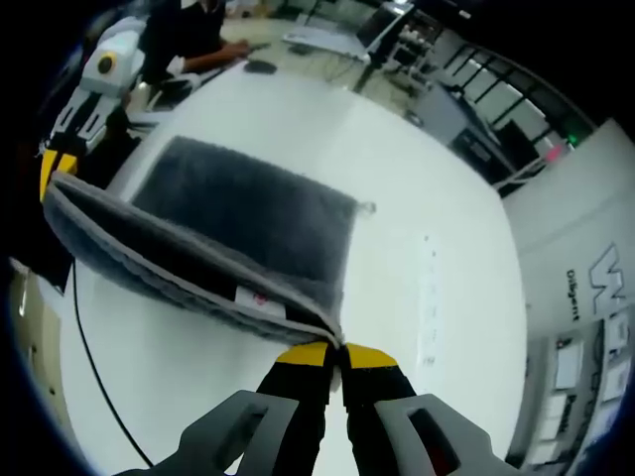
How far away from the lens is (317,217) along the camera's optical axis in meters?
0.286

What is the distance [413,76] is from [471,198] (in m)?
3.050

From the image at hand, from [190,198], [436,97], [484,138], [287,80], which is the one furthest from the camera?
[436,97]

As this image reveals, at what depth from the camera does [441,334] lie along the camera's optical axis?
0.307 m

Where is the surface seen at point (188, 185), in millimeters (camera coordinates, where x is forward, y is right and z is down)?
(229, -193, -84)

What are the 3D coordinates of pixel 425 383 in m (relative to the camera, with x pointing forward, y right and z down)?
(0.260, 0.152, 0.217)

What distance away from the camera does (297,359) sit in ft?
0.274

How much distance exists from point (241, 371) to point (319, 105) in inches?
21.39

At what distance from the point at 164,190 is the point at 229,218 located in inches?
4.33

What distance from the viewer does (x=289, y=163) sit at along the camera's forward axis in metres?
0.319

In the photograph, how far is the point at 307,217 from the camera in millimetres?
280

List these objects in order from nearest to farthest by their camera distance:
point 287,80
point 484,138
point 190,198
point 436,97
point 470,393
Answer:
point 190,198 < point 470,393 < point 287,80 < point 484,138 < point 436,97

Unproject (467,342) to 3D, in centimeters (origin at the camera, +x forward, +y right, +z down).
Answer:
(32.6, 27.7, 19.1)

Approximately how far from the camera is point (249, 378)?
188mm

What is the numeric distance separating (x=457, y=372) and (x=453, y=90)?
2905 millimetres

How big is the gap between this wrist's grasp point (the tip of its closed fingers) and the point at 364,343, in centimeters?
14.8

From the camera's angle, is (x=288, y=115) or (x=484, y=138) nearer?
(x=288, y=115)

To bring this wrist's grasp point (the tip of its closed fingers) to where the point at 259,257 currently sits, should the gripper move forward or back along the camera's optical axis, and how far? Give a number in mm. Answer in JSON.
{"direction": "forward", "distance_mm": 106}

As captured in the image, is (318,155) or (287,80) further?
(287,80)

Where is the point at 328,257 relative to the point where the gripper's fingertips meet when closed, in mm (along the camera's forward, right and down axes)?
(142, -13, -43)

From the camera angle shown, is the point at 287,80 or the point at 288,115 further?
the point at 287,80

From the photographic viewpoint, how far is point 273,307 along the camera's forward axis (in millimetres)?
107

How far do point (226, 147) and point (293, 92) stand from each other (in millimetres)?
269

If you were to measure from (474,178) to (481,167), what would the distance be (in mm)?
1782

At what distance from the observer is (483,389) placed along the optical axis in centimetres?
30.0

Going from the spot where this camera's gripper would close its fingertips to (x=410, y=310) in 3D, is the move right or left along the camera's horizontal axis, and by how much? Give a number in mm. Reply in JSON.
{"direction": "right", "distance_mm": 113}

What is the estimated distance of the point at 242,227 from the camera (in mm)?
240
